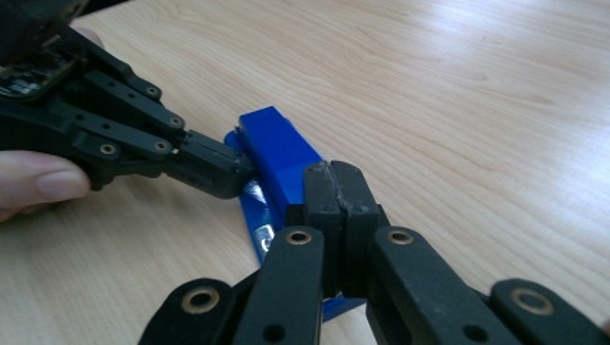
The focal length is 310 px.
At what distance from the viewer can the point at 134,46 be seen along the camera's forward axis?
1.076 ft

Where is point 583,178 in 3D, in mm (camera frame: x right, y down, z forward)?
(167, 4, 186)

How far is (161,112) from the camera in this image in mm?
156

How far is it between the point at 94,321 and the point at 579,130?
31.2 centimetres

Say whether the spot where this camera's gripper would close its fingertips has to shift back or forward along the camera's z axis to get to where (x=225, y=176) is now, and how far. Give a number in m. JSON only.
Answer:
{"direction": "forward", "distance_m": 0.044}

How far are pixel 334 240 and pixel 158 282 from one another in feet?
0.396

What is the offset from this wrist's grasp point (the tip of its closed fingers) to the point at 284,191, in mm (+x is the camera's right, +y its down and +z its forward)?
(-18, 2, 27)

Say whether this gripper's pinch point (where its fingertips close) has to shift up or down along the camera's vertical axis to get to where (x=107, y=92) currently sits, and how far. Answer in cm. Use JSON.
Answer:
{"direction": "up", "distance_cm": 4.4}

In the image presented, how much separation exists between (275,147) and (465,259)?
0.372 feet

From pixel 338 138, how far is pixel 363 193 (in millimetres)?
139

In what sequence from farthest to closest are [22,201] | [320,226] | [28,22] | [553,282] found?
[553,282], [22,201], [28,22], [320,226]

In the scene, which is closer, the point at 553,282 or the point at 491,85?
the point at 553,282

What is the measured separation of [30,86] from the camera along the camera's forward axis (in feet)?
0.392

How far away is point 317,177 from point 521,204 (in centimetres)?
14.6

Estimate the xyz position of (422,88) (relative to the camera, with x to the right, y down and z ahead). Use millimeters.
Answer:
(96, -68, 253)

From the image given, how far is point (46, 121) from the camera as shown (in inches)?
4.63

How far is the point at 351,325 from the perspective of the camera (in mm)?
140

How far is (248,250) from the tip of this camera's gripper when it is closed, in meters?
0.077

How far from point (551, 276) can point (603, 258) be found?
0.031 m

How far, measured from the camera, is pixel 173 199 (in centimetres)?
19.3

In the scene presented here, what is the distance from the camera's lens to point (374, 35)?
1.035ft

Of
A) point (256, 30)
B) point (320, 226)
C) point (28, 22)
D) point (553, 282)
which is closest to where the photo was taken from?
point (320, 226)

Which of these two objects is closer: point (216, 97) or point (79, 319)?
point (79, 319)

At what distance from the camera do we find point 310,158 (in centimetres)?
16.3

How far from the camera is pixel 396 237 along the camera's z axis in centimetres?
7.2

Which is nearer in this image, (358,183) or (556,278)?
(358,183)

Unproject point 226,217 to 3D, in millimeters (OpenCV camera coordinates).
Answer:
(-45, 27, 182)
